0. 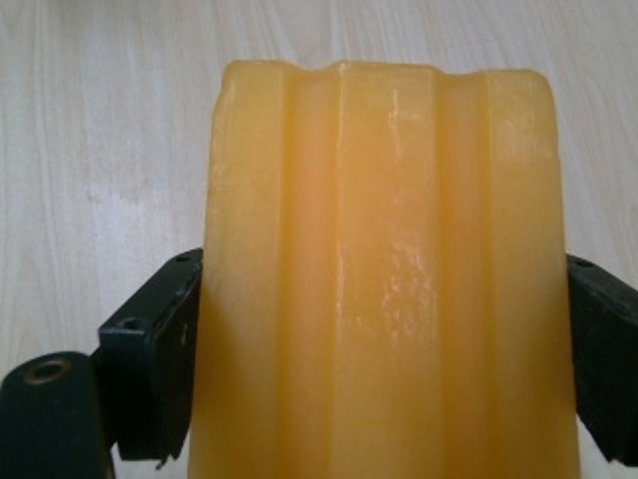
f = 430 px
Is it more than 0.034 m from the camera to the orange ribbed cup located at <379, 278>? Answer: Yes.
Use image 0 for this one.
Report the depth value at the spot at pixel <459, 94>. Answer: Maybe 0.085 m.
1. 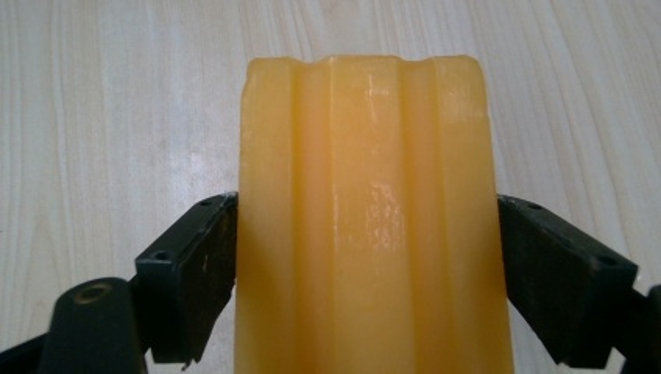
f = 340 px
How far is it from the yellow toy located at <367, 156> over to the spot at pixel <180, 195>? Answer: Best guess: 0.127 m.
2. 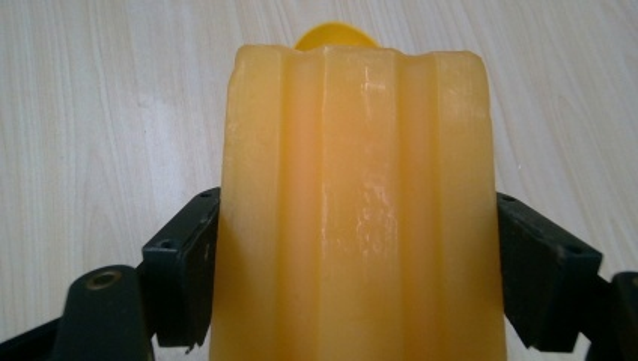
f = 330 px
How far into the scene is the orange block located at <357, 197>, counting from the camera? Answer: Estimated at 0.078 m.
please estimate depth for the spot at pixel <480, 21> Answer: 0.268 m, roughly.
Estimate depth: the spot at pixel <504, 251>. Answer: The spot at pixel <504, 251> sits about 0.078 m away.
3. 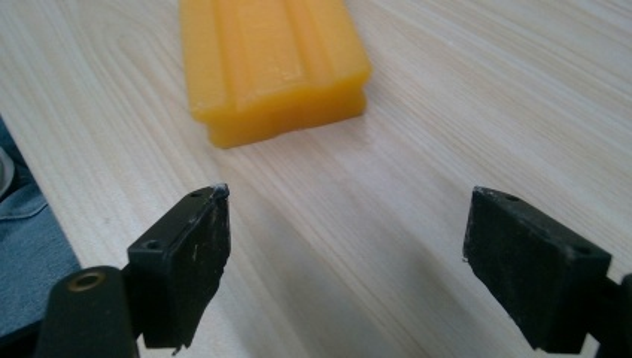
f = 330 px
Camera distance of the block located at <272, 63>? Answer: The block located at <272, 63> sits about 0.124 m away.
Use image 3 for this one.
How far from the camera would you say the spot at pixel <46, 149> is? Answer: 0.160 m, roughly.
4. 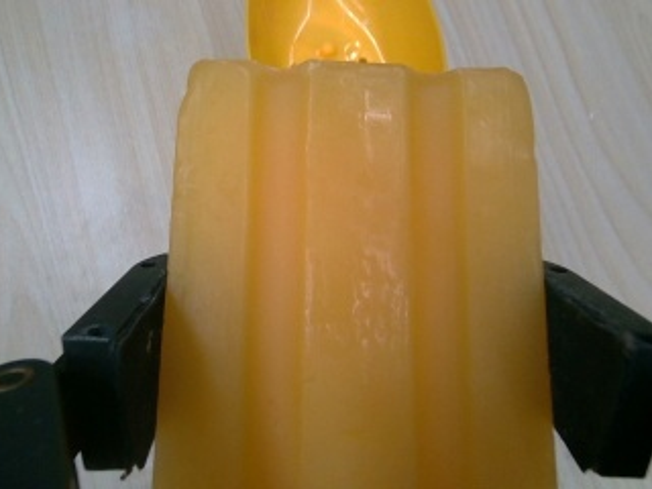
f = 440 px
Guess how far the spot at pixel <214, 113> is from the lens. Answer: Looks like 0.082 m.
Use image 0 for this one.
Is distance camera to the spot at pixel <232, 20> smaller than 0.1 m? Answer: No.
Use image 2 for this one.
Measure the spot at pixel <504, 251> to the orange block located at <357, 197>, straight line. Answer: approx 0.038 m
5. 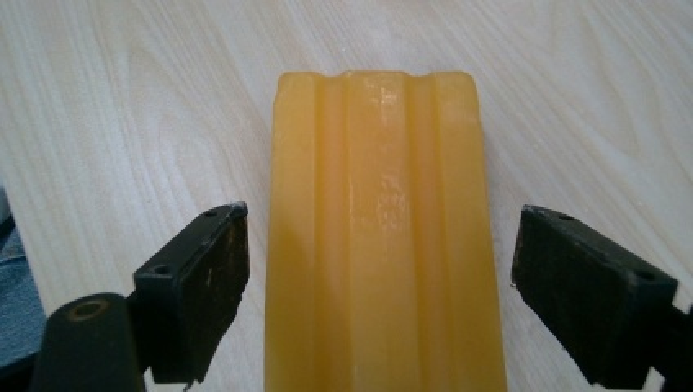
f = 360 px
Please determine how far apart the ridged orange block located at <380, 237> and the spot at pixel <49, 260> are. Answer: I'd say 0.134 m.
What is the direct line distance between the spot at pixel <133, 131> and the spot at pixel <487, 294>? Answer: 0.154 m or so.
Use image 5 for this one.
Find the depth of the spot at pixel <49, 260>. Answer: I'd say 0.142 m.
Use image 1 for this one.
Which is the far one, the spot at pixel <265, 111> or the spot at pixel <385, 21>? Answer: I think the spot at pixel <385, 21>.
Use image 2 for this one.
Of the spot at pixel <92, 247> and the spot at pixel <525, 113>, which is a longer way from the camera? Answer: Farther: the spot at pixel <525, 113>
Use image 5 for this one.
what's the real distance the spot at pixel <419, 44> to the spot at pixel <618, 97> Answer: Estimated: 0.090 m.
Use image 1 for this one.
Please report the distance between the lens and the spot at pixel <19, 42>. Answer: Maybe 0.199 m.
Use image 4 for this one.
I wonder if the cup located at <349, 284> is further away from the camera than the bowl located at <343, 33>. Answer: No.
